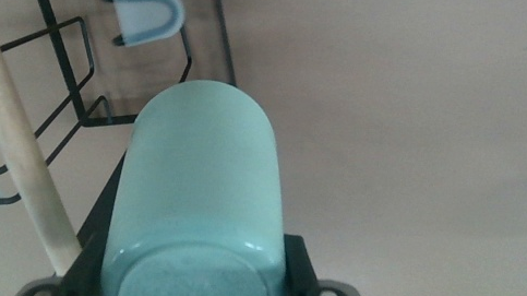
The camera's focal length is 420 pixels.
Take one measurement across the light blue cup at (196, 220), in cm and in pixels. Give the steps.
True size ≈ 5.8 cm
Edges: (112, 220), (282, 220)
Size in the image = 282 − 112 = 170 px
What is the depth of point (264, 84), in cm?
32.9
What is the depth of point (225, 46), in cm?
31.7
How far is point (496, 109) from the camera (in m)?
0.321
